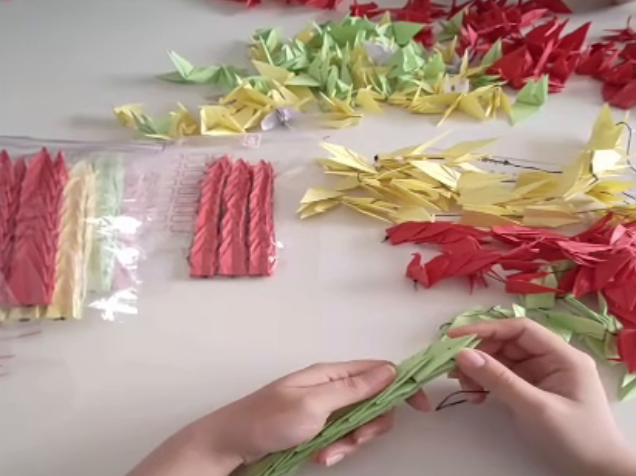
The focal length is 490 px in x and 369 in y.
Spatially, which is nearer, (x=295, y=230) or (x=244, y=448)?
(x=244, y=448)

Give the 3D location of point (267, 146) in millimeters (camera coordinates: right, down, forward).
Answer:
(-49, -114, 522)

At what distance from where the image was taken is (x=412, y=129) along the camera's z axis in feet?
1.774

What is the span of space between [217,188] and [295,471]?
323mm

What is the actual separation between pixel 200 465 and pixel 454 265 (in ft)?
0.818

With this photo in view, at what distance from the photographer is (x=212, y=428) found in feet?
0.822

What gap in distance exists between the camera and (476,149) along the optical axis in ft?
1.519

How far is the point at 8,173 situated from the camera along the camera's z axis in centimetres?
42.5

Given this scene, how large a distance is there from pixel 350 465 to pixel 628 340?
0.215m

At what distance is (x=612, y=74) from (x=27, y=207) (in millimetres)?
591

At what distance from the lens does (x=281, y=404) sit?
249mm

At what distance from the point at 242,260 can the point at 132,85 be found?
373mm

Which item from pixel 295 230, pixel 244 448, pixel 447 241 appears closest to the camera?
pixel 244 448

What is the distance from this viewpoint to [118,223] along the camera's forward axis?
42.8cm

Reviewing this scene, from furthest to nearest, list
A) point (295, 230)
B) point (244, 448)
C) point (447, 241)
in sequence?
1. point (295, 230)
2. point (447, 241)
3. point (244, 448)

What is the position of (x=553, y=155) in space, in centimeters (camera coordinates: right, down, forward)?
(22.2, -9.9, 48.6)

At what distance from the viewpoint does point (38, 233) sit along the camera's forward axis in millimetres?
382

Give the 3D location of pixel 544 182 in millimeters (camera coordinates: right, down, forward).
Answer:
(190, -60, 428)

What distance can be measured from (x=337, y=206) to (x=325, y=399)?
9.61 inches

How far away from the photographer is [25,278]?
14.18 inches

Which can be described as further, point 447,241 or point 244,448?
point 447,241

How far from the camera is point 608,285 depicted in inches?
13.60
